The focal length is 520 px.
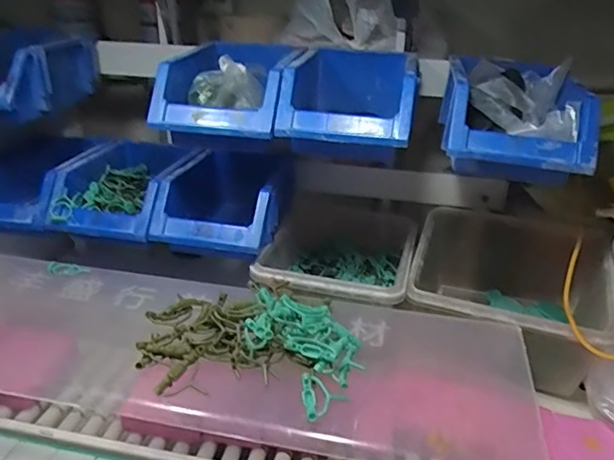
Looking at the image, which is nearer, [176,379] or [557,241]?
[176,379]

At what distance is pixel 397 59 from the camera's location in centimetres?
59.5

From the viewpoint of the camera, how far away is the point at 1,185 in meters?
0.655

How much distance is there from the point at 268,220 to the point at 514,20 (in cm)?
56.5

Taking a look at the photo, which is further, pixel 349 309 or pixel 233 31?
pixel 233 31

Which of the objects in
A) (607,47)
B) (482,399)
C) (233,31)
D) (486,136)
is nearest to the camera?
(486,136)

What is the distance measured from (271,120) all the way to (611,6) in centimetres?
66.8

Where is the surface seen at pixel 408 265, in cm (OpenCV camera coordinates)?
(11.0, 3.8, 55.8)

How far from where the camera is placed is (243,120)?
485 mm

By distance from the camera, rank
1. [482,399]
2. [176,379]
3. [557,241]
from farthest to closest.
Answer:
1. [557,241]
2. [482,399]
3. [176,379]

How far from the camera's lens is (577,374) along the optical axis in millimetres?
530

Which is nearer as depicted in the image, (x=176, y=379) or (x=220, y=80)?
(x=176, y=379)

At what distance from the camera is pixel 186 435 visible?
1.566 ft

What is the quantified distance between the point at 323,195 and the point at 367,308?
0.698ft

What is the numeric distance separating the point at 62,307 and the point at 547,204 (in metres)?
0.515

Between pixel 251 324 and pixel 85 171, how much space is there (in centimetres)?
33.5

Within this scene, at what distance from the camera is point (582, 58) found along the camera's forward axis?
0.860 meters

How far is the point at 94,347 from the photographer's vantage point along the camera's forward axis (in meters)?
0.538

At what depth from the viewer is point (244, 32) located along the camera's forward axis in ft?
2.437

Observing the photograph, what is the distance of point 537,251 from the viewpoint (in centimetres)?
64.7

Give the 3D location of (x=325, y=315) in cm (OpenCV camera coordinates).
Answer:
(1.6, 7.5, 45.4)

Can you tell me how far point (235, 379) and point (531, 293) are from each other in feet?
1.418

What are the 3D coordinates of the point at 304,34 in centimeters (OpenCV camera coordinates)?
(-0.3, -24.1, 63.7)
